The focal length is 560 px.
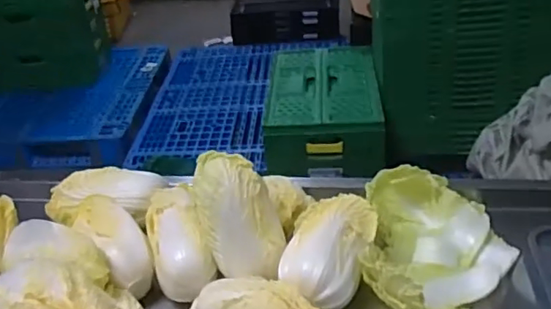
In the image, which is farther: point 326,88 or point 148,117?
point 148,117

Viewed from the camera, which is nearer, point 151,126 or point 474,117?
point 474,117

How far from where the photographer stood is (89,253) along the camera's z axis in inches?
26.25

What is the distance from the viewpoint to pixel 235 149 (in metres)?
2.260

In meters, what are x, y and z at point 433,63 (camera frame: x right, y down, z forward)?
(0.537, -0.314, 1.930)

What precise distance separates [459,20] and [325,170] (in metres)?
0.657

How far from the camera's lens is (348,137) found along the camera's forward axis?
189.0 cm

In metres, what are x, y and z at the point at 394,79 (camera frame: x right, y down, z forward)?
(0.420, -0.270, 2.009)

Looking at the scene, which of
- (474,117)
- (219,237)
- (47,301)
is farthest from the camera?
(474,117)

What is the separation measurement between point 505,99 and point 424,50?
0.329m

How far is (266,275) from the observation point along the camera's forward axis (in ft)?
2.254

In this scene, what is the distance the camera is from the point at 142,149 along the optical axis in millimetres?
2322

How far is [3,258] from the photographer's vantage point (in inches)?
28.50

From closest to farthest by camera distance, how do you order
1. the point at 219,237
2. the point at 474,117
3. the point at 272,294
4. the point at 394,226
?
the point at 272,294
the point at 219,237
the point at 394,226
the point at 474,117

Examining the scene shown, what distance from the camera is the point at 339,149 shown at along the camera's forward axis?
191.9 centimetres

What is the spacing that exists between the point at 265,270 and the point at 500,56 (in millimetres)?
1476

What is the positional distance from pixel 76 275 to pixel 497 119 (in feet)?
5.907

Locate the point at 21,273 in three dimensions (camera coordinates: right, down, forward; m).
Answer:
(-0.268, 0.126, 0.576)

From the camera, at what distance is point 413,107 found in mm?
2044

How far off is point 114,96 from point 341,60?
1.146 m

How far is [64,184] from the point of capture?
0.840m

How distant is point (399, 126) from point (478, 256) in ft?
4.547

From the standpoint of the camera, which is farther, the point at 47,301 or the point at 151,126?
the point at 151,126
